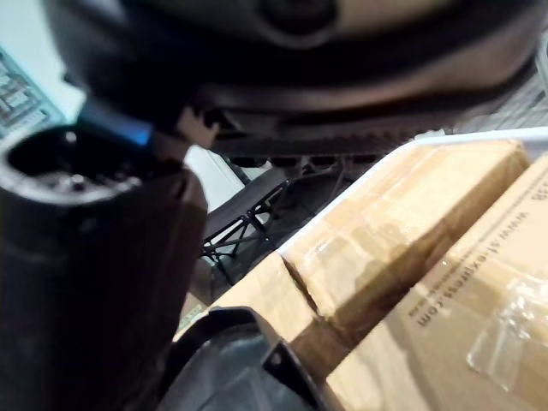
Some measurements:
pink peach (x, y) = no pink peach visible
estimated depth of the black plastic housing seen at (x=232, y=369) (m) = 0.179
